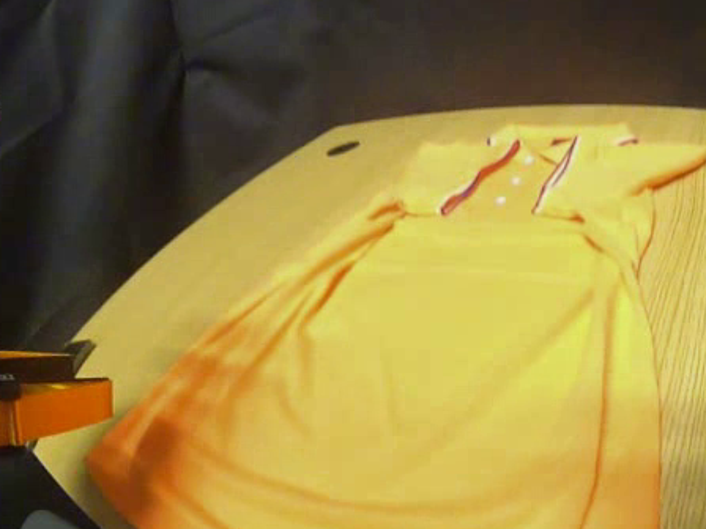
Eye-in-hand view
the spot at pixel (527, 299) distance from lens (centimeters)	29.3
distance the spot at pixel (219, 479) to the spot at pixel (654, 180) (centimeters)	41.5
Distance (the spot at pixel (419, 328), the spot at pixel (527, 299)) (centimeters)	6.9
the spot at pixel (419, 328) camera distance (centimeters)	30.6
